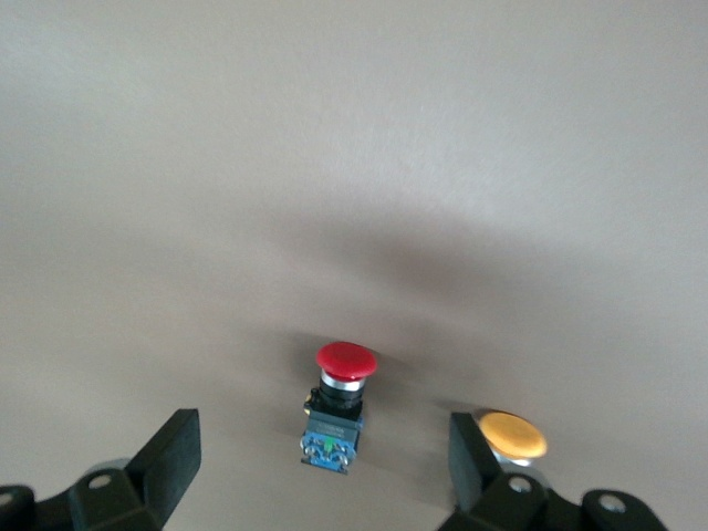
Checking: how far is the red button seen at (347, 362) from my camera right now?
10.6 in
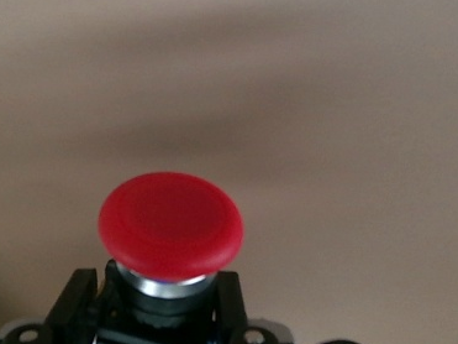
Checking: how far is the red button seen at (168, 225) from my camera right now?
5.0 in
